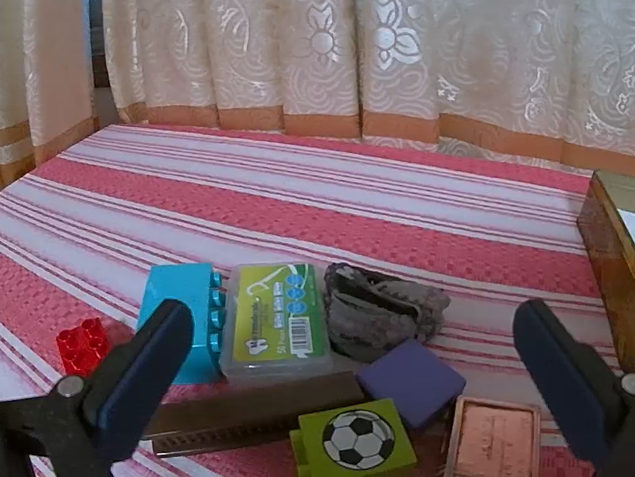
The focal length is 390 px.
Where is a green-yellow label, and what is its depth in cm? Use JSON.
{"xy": [280, 323], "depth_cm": 18.1}
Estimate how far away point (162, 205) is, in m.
0.320
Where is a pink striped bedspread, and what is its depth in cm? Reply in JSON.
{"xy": [66, 246], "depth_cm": 25.6}
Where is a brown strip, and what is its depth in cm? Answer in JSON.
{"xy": [230, 117], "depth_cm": 48.6}
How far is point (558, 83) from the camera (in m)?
0.376
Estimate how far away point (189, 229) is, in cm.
29.1
